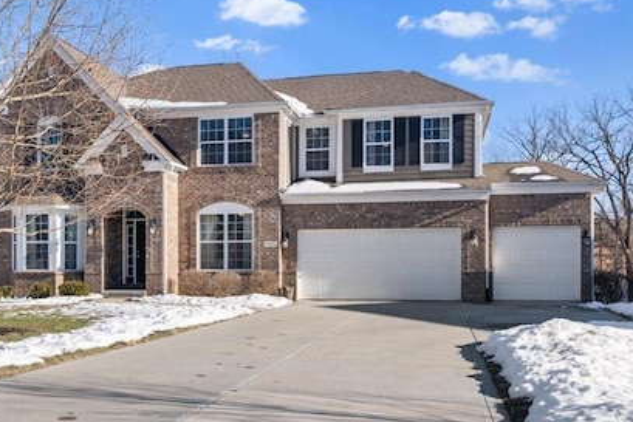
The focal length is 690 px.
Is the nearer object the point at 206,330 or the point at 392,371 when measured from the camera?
the point at 392,371

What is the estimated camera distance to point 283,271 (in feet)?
75.2

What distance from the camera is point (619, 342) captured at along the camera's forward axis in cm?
1097

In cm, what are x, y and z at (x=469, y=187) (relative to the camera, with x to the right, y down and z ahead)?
(481, -73, 2192)

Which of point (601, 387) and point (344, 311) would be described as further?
point (344, 311)

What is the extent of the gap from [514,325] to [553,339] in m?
4.69

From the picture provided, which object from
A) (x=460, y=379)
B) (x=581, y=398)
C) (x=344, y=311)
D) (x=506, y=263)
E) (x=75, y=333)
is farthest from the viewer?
(x=506, y=263)

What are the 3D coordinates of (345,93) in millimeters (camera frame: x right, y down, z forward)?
(1078, -4369, 25535)

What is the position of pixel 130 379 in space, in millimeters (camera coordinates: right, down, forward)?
(-2374, 2156, 8636)

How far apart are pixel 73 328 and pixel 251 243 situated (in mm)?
9895

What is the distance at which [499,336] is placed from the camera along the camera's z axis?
39.4 feet

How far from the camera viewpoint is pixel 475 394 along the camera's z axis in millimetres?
8237

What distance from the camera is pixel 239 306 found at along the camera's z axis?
19.0 meters

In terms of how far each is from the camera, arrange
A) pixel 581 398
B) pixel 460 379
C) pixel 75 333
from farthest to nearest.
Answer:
pixel 75 333, pixel 460 379, pixel 581 398

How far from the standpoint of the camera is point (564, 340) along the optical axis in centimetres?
1080

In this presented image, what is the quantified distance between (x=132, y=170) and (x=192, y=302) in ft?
16.8

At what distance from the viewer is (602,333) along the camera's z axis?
39.2ft

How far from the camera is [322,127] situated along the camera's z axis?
24892 millimetres

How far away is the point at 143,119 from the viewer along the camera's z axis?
56.9ft

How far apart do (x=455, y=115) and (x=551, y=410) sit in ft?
58.7

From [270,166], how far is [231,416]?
16589 mm

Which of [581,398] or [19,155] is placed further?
[19,155]

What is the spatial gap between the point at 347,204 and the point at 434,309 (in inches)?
198
